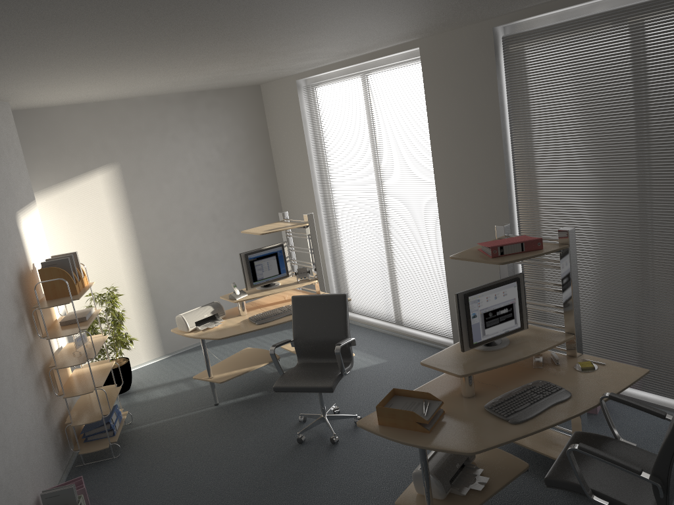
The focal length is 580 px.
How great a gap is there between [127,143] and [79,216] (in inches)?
37.5

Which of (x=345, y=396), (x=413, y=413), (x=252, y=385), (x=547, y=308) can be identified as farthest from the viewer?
(x=252, y=385)

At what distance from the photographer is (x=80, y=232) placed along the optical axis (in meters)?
6.24

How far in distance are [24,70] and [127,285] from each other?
3.43m

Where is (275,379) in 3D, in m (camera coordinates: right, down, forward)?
(-0.62, 1.27, 5.84)

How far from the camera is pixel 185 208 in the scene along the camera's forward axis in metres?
6.93

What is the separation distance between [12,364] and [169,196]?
10.1 ft

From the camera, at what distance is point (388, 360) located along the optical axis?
5891mm

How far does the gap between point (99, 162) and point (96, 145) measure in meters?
0.18

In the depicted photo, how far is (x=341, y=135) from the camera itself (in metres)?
6.67

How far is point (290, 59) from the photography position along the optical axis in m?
5.14

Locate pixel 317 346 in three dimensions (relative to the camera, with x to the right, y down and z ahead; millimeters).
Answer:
(-159, 775, 4790)

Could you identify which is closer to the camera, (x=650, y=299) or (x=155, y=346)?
(x=650, y=299)

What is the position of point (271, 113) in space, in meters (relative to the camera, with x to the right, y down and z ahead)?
(-0.83, -1.75, 7.36)

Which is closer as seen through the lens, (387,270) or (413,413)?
(413,413)

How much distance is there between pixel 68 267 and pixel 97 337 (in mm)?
784

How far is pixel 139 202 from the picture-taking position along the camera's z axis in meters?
6.60

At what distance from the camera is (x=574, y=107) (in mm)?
4267

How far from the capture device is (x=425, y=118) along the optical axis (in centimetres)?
543

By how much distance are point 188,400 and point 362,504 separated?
2.51 meters

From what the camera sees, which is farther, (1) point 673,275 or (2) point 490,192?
(2) point 490,192

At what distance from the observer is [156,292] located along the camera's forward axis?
6.81 m

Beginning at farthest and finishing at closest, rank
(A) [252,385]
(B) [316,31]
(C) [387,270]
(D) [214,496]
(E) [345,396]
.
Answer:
1. (C) [387,270]
2. (A) [252,385]
3. (E) [345,396]
4. (D) [214,496]
5. (B) [316,31]
